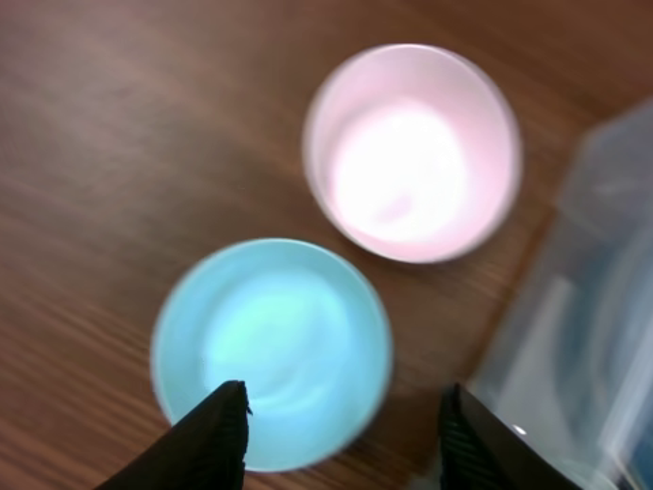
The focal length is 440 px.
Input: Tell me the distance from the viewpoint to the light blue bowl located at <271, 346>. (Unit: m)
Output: 0.269m
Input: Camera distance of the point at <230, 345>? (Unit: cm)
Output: 26.6cm
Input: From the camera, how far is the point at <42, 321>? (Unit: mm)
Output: 254mm
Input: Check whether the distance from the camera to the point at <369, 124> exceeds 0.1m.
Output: Yep
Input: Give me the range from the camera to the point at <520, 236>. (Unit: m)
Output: 0.293m
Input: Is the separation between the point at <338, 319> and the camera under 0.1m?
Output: Nope
